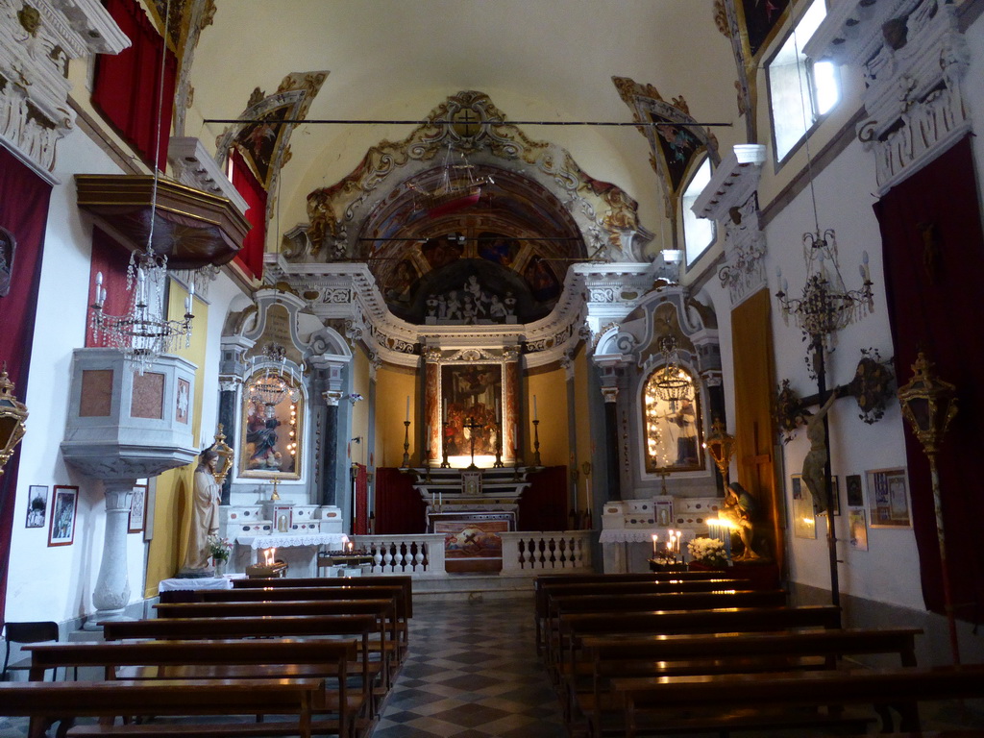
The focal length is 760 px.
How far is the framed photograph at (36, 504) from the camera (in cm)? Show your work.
Opposite edges: (39, 485), (35, 528)
Physical span ≈ 38.2 cm
Span in pixels = √((39 − 35)² + (528 − 485)²) = 43 px
Depth = focal length × physical span ÷ span in pixels = 760 × 38.2 ÷ 43 = 675.2 cm
